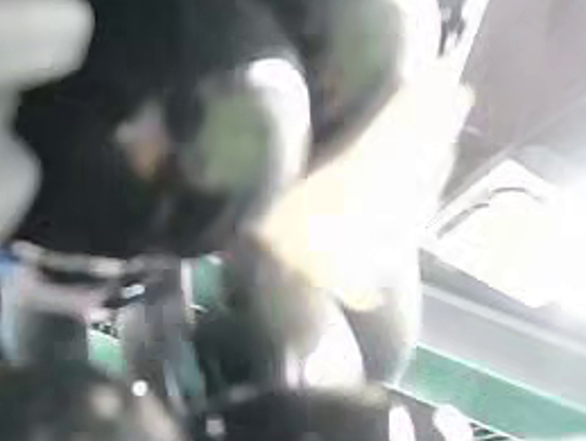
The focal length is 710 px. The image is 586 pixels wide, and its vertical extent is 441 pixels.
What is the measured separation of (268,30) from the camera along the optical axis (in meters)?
0.08

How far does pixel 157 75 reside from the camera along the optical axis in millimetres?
72

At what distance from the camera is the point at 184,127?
72mm

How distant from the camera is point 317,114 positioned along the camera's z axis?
9.1 centimetres

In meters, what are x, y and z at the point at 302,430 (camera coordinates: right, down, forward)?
(0.001, 0.023, 0.078)

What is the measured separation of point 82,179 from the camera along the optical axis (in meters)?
0.07

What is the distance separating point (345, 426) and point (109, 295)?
5.5 centimetres

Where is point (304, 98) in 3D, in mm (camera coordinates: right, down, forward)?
(1, -13, 82)

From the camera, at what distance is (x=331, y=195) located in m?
0.14

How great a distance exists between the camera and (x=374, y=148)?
12.5cm

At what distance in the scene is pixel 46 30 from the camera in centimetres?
6.2

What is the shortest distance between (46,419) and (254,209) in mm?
32

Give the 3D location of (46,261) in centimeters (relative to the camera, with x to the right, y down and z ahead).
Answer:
(-3.2, 0.5, 9.2)

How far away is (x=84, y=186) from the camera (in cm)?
7.3

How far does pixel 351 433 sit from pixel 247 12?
0.147 feet
